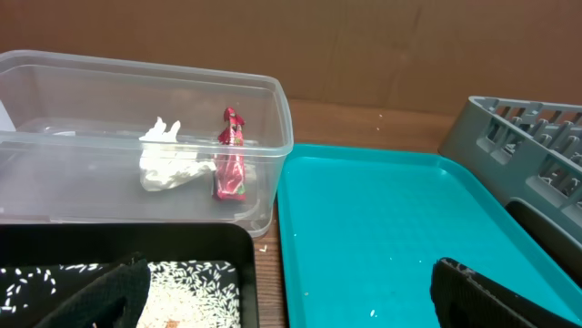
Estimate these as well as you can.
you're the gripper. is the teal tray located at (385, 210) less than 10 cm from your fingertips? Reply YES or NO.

NO

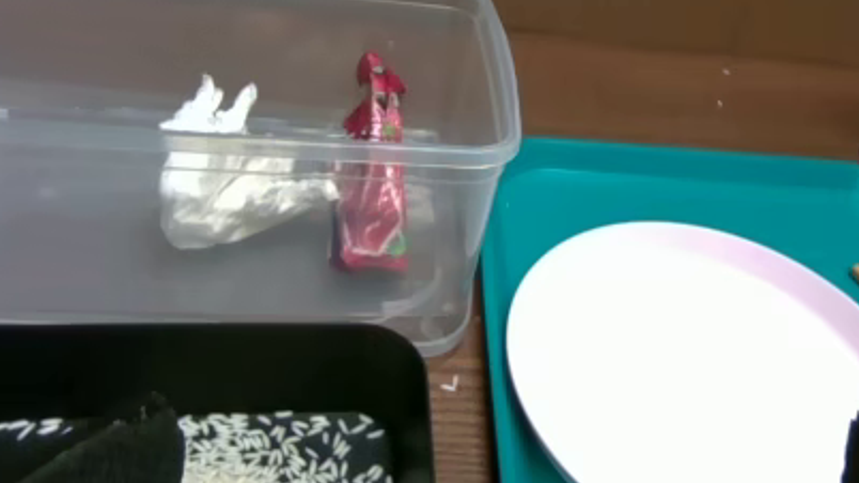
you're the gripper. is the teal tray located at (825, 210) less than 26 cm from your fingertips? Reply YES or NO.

NO

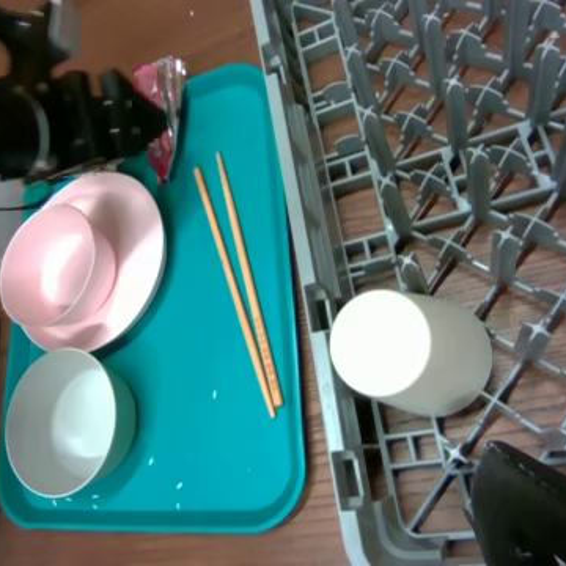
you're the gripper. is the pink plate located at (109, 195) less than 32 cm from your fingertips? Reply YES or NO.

NO

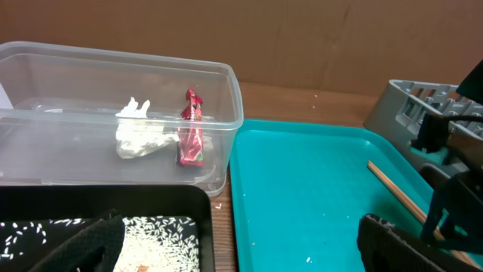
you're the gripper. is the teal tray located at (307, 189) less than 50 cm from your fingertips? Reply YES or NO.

YES

